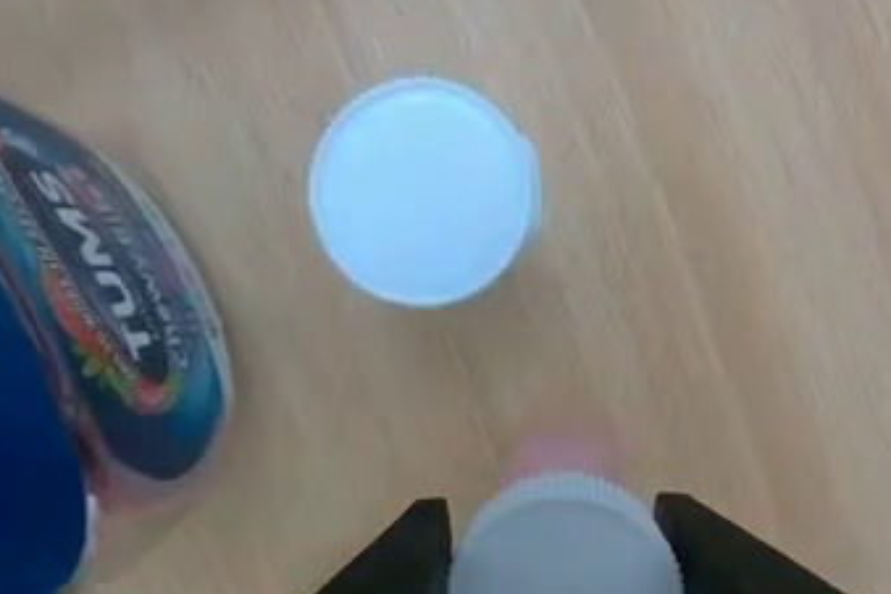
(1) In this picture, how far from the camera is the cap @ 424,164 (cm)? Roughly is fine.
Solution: Approx. 10 cm.
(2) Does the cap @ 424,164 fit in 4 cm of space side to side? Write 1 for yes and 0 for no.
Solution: 1
